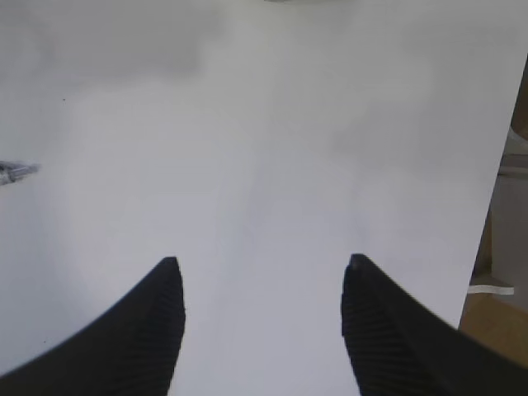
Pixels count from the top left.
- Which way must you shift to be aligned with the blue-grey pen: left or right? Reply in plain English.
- Relative to the gripper, the blue-grey pen is on the left.
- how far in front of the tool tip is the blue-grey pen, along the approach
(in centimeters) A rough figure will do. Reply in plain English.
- In the pointing direction, the distance still to close between the jaws and the blue-grey pen is 16 cm.
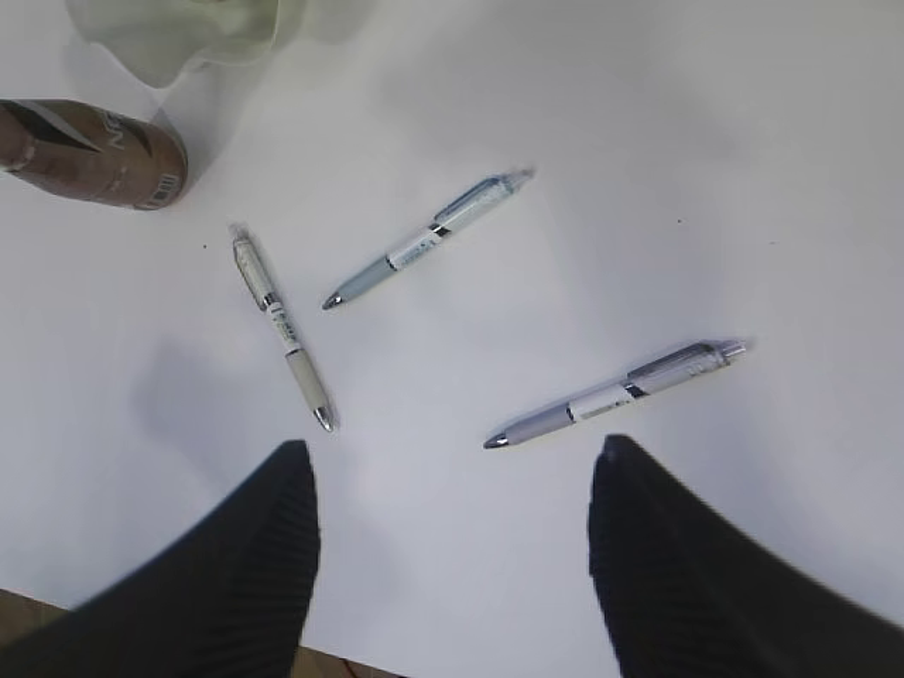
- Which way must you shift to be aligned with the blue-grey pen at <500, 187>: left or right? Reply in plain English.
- Relative to the gripper, the blue-grey pen at <500, 187> is on the right.
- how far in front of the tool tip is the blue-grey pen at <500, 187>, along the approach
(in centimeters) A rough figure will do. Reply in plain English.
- In the pointing direction, the distance still to close between the jaws and the blue-grey pen at <500, 187> is 28 cm.
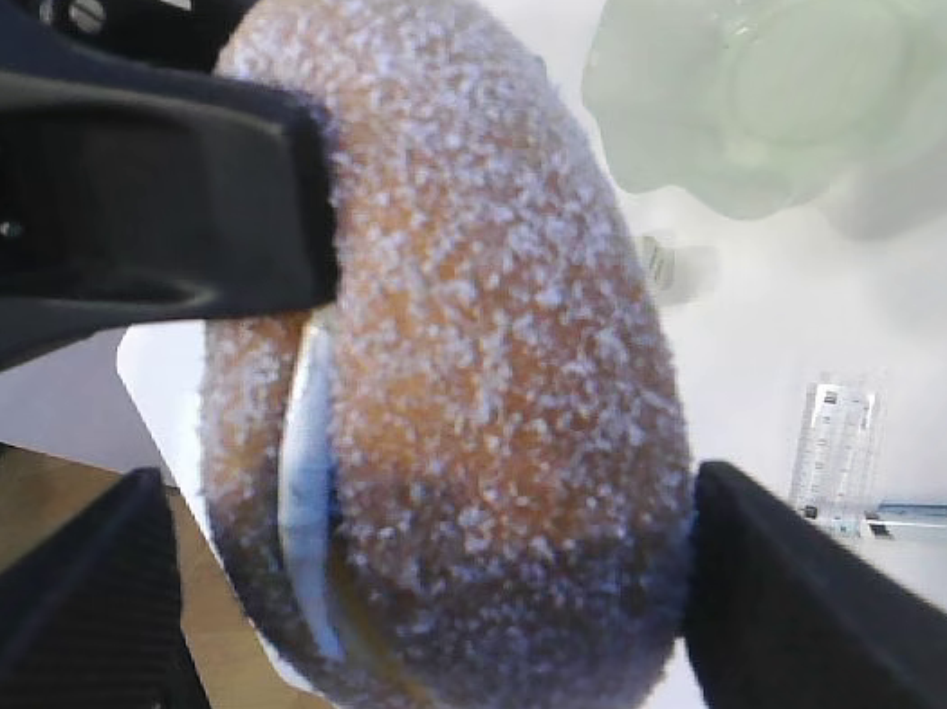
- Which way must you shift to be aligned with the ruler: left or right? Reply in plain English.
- Relative to the gripper, the ruler is on the right.
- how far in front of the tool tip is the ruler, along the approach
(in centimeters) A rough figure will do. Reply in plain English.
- In the pointing direction, the distance still to close between the jaws and the ruler is 22 cm.
